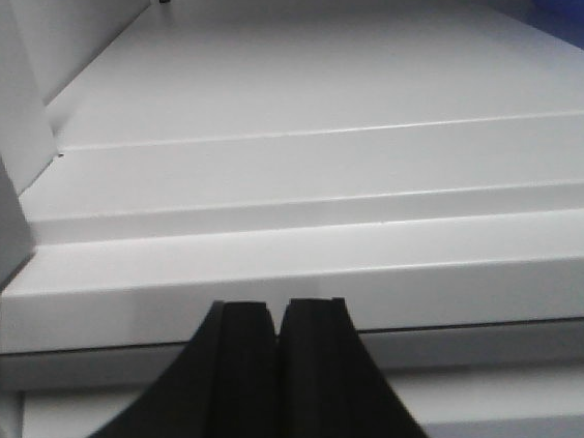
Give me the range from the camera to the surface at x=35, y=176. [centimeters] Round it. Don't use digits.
twenty centimetres
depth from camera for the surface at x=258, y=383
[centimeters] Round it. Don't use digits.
nine centimetres
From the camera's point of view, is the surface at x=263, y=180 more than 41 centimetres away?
no
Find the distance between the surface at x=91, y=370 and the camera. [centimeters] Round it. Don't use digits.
seventeen centimetres
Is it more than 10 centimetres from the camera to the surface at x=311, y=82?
yes
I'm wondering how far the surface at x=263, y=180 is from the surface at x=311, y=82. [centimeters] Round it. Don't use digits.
eleven centimetres
